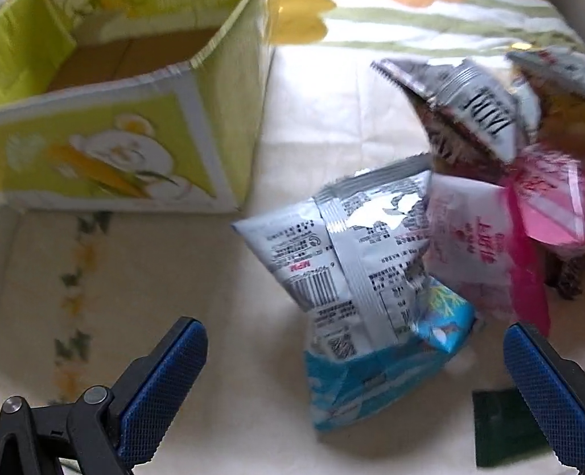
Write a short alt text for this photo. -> Two gripper fingers reach toward a crumpled silver and blue wrapper on a table, with other wrappers and a yellow-green box nearby.
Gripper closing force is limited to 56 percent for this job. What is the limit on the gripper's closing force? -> 56 percent
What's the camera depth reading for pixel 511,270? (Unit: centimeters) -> Around 15.3 cm.
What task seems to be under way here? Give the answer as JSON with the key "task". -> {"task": "picking up crumpled wrappers from a table, possibly to put them in the open box"}
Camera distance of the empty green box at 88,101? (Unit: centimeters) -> Around 13.3 cm.
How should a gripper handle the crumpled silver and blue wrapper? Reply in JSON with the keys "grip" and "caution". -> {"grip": "close gently on the crumpled middle", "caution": "it is thin and light, so it may crush, slip or slide away"}
